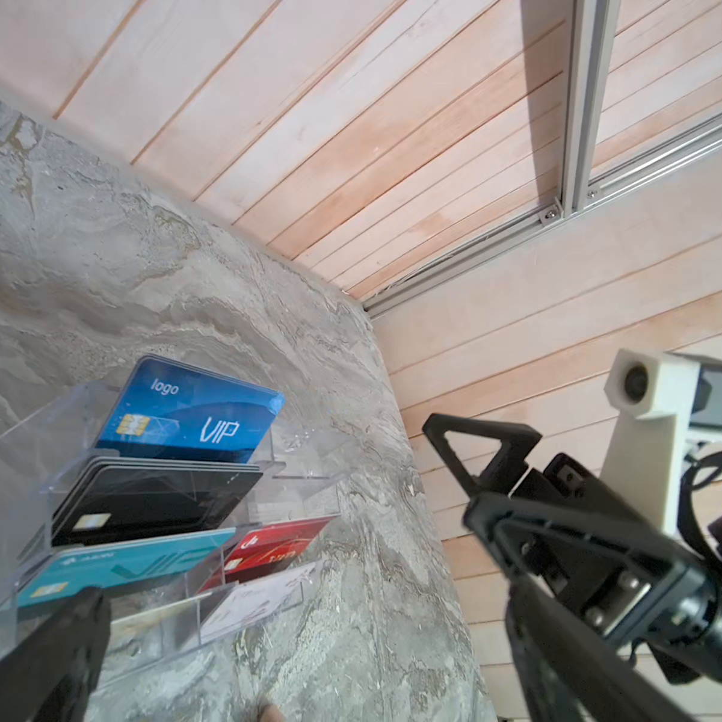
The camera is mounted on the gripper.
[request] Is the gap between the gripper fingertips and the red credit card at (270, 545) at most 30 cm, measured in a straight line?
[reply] yes
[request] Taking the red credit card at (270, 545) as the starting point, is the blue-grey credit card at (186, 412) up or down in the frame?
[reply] up
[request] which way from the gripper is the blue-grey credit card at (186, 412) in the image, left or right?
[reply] left
